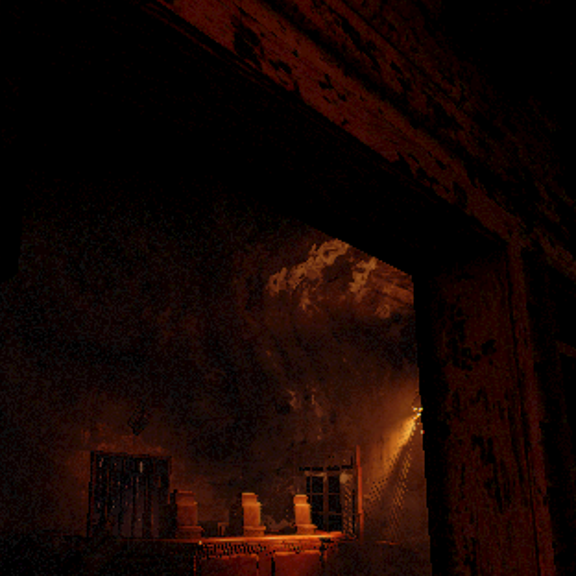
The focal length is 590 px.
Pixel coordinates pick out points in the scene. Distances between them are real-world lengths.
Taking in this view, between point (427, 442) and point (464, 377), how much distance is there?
228mm

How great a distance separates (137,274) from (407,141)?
542 centimetres

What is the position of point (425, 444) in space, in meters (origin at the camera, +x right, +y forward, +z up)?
(0.42, 1.88, -0.50)

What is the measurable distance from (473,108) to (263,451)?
33.8ft

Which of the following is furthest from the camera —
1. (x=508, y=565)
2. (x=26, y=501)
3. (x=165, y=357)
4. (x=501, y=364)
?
(x=165, y=357)

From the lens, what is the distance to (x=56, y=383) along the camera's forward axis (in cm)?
908

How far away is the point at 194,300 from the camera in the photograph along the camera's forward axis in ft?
24.5

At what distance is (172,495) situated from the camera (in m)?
7.17

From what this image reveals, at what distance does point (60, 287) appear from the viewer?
22.5 ft

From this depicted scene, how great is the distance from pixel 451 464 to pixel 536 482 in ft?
0.77

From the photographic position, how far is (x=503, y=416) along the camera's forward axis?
1777 millimetres

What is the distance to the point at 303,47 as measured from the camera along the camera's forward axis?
154 cm

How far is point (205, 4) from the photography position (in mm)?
1080

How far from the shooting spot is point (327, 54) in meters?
1.63

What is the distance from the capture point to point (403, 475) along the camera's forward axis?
9670 millimetres

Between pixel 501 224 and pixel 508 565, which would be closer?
pixel 508 565

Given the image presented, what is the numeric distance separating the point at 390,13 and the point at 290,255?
174 inches

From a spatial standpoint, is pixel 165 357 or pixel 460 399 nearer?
pixel 460 399

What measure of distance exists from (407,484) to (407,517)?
52cm

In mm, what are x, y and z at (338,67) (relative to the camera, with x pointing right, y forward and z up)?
(116, 1652, 550)

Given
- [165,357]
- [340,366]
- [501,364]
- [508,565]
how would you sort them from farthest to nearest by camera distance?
1. [340,366]
2. [165,357]
3. [501,364]
4. [508,565]

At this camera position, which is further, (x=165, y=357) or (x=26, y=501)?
(x=165, y=357)

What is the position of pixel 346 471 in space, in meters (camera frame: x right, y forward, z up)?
(1.00, 10.31, -3.28)
